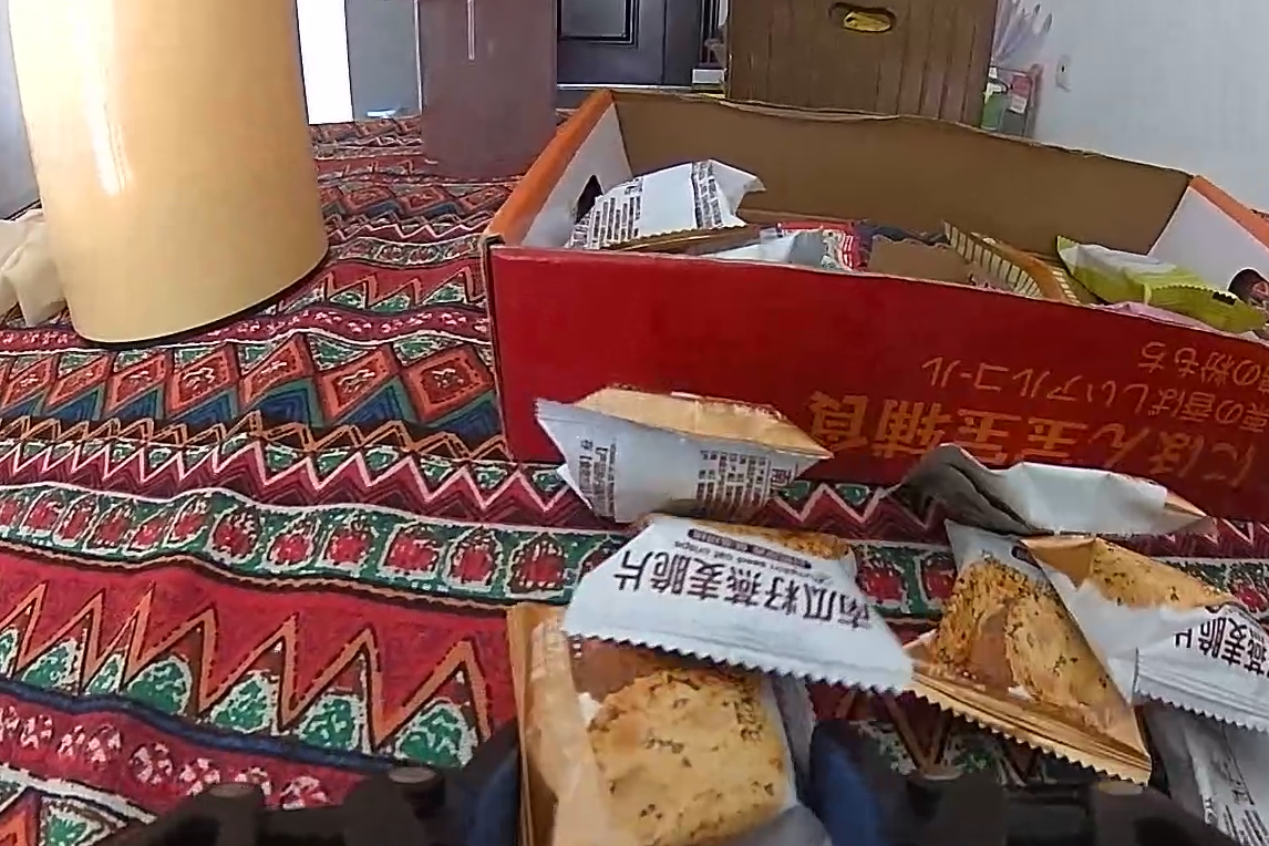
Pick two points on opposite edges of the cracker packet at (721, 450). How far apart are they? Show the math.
True size ≈ 5.6 cm
Edge pixels: (564, 457), (823, 447)
Size in pixels = √((823 - 564)² + (457 - 447)²) = 259 px
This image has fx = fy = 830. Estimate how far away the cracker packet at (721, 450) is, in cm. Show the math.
Distance = focal length × true size / size in pixels = 830 × 5.6 / 259 = 17.9 cm
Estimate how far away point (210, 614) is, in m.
0.19
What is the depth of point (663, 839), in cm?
11.7
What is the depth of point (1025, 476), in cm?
18.3
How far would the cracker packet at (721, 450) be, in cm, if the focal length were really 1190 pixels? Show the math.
Distance = focal length × true size / size in pixels = 1190 × 5.6 / 259 = 25.7 cm
